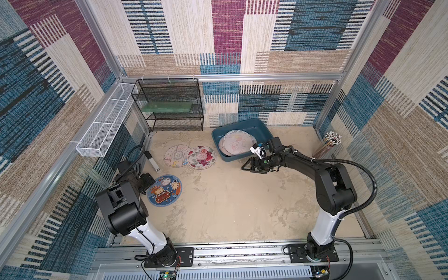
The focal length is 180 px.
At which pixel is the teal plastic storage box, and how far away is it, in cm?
(263, 134), 117.2 cm
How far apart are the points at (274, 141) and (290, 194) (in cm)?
32.9
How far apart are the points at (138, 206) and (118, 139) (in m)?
0.593
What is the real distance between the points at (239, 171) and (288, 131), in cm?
47.2
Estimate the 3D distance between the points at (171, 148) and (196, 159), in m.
0.194
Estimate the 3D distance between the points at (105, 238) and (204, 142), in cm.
70.7
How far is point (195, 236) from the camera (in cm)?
80.4
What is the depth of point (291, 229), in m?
0.821
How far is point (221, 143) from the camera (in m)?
1.132
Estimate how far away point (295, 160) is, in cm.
65.7
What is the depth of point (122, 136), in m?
0.979
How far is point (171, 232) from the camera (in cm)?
81.8
